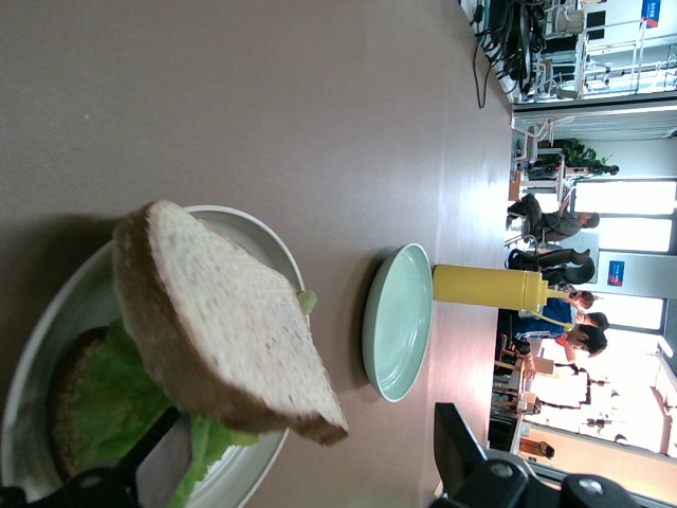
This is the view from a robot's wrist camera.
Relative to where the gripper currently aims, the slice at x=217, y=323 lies 34 mm left and 40 mm up.
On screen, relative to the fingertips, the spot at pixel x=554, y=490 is lower.
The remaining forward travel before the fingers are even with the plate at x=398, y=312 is 386 mm.
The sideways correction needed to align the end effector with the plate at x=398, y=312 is 86 mm right.
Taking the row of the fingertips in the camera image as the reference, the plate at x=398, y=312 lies above it.
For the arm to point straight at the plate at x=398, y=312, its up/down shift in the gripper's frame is 45 mm down.
